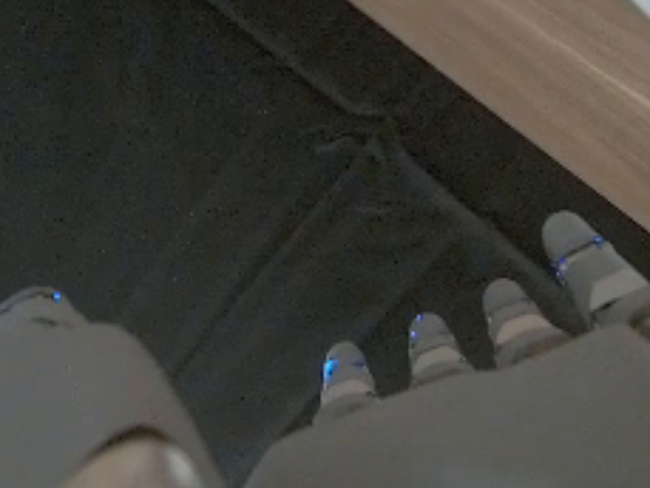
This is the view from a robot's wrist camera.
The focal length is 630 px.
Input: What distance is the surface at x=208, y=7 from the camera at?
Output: 63.8 cm
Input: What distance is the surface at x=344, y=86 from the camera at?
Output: 55.6 cm
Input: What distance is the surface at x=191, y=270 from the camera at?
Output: 57.3 cm
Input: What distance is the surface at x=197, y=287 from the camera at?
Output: 56.8 cm
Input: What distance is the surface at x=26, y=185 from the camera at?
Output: 67.7 cm
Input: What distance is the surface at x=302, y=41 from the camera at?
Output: 58.4 cm
